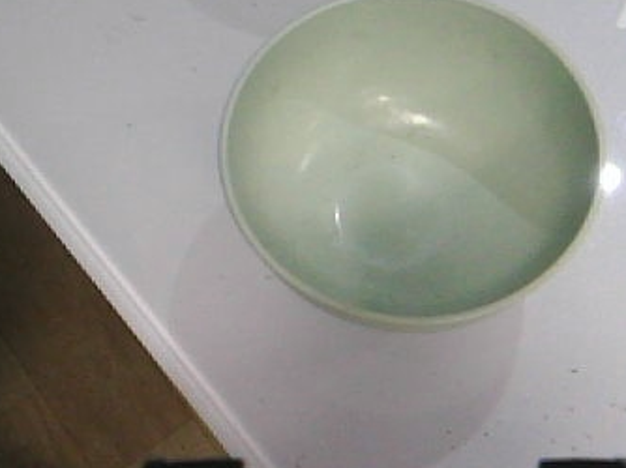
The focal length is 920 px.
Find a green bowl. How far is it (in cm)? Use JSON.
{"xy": [411, 158], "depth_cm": 37.6}
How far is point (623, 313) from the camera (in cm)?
37.4
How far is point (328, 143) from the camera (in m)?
0.36
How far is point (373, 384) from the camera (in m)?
0.36
